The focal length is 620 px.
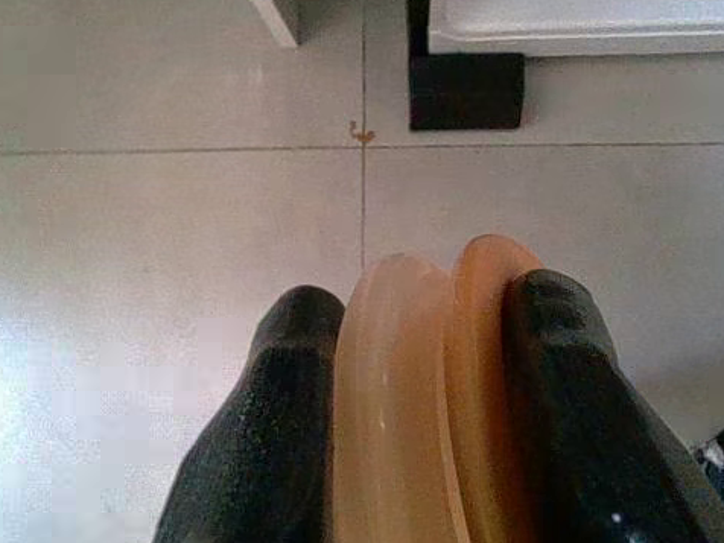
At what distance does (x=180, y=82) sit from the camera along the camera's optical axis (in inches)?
26.22

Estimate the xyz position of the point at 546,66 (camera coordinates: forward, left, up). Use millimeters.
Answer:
(624, -187, 207)

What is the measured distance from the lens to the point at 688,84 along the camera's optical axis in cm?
61.2

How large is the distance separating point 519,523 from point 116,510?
0.732 meters

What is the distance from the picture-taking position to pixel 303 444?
2.41 inches

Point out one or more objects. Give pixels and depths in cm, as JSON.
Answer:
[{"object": "pale tiled floor", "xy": [110, 231], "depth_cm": 67.6}]

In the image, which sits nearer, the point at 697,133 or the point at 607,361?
the point at 607,361

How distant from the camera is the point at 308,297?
0.292ft

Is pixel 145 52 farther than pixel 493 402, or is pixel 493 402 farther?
pixel 145 52

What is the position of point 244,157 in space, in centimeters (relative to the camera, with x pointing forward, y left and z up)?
(66.4, 12.5, 12.1)

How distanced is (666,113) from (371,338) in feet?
2.098

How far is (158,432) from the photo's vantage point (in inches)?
26.76

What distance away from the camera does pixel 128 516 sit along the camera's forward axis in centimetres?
68.8

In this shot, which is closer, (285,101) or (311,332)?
(311,332)

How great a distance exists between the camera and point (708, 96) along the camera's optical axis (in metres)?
0.613

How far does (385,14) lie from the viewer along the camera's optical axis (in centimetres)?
64.4

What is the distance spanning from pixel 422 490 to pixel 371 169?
1.981ft

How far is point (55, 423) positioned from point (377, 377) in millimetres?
724
